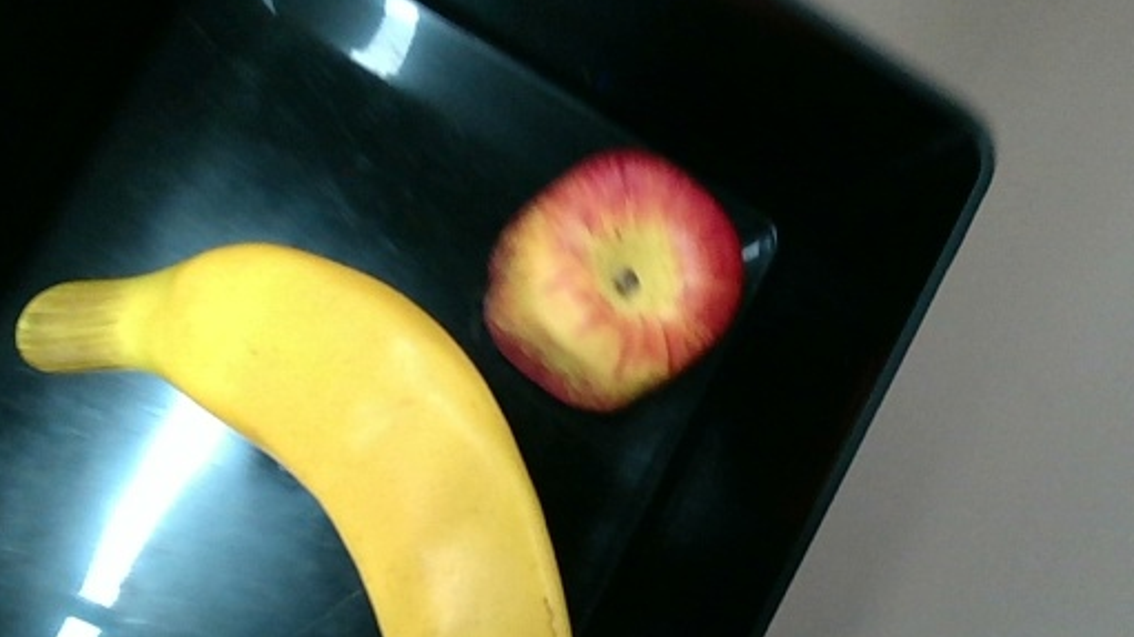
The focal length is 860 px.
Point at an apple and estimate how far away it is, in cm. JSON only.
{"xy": [618, 269], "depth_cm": 22.6}
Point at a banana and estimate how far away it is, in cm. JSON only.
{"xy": [282, 338], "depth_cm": 14.1}
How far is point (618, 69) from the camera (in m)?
0.265
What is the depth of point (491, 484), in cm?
13.8
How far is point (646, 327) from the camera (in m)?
0.227
